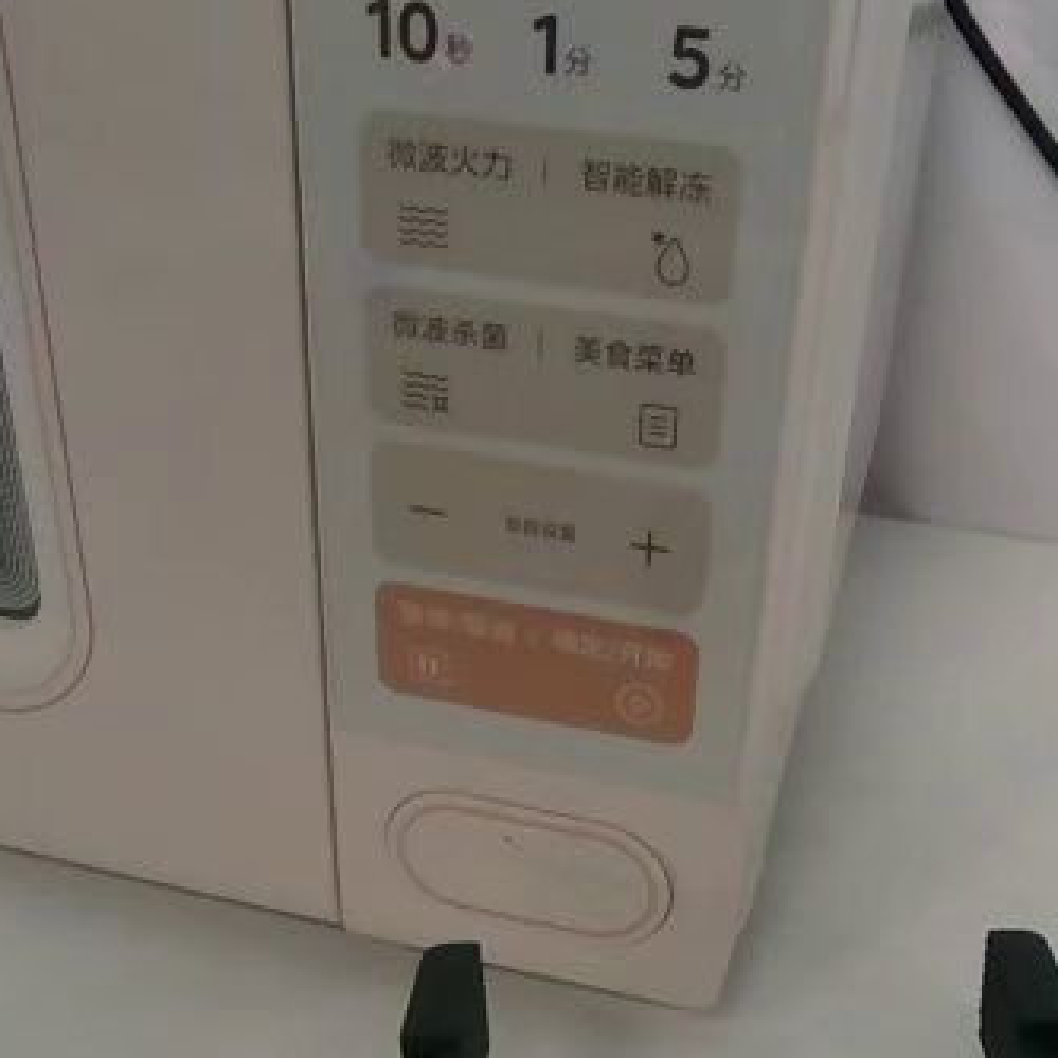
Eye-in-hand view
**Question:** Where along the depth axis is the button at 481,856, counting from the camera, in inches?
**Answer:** 9.3

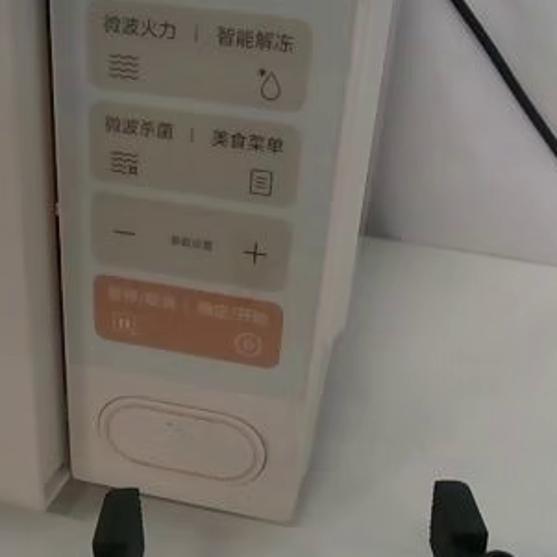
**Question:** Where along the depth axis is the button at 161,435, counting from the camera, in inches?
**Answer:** 9.3

